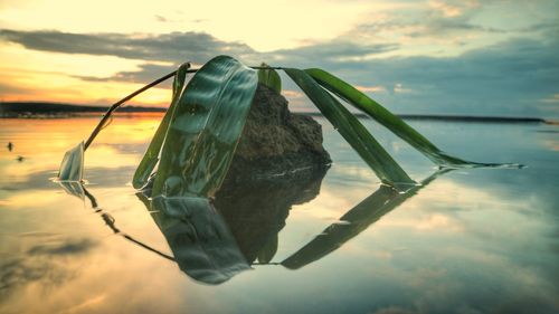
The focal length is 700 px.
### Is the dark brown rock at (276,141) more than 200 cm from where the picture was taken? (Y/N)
N

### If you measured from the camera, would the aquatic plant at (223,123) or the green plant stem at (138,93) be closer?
the aquatic plant

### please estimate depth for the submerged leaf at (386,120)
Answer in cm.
89.1 cm

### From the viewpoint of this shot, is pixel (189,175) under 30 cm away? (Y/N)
N

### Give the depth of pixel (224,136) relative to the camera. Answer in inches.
27.7 in

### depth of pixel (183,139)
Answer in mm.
694 mm

